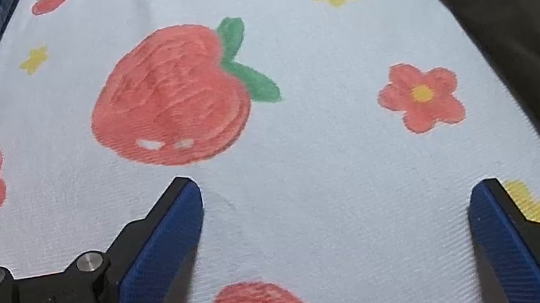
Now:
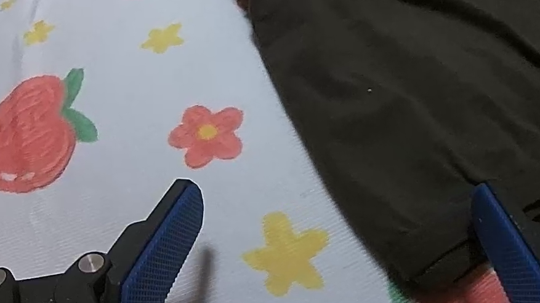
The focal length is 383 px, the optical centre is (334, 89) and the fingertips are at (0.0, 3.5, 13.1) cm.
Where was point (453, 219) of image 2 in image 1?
out of view
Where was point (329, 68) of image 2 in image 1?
out of view
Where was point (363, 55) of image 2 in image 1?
out of view
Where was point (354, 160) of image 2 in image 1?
out of view
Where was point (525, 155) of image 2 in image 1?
out of view
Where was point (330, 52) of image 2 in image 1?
[536, 18]
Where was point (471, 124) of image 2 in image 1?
out of view
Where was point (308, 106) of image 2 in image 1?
[530, 69]
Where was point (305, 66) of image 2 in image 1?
[516, 29]
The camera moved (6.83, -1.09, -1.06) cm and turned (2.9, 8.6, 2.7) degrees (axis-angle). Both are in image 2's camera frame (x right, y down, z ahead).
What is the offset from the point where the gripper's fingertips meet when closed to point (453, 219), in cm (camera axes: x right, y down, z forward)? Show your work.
In image 1: out of view, so can't triangulate
Depth ~ 11.8 cm
Right of the camera ~ 4.0 cm
Down from the camera ~ 4.3 cm
From the fingertips = (right, down, depth) - fingertips = (4.0, 4.3, 11.8) - (0.0, 3.5, 13.1) = (4.0, 0.8, -1.3) cm
Between the fingers? maybe
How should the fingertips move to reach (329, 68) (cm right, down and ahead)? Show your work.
In image 1: out of view, so can't triangulate
Depth ~ 17.4 cm
Right of the camera = (x - centre x) * depth / focal length = (329 - 334) * 17.4 / 383 = -0.2 cm
Down from the camera = (y - centre y) * depth / focal length = (68 - 89) * 17.4 / 383 = -1.0 cm
From the fingertips = (right, down, depth) - fingertips = (-0.2, -1.0, 17.4) - (0.0, 3.5, 13.1) = (-0.2, -4.5, 4.3) cm
Between the fingers? no
